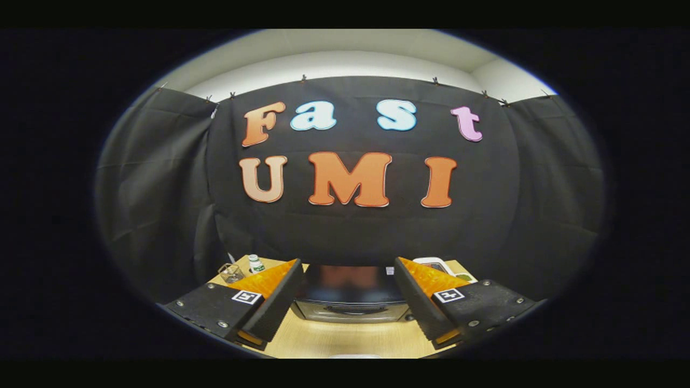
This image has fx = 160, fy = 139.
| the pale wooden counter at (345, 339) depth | 364 millimetres |
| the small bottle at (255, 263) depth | 551 millimetres |
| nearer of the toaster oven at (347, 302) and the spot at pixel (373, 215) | the toaster oven at (347, 302) |
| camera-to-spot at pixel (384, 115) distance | 579 millimetres |
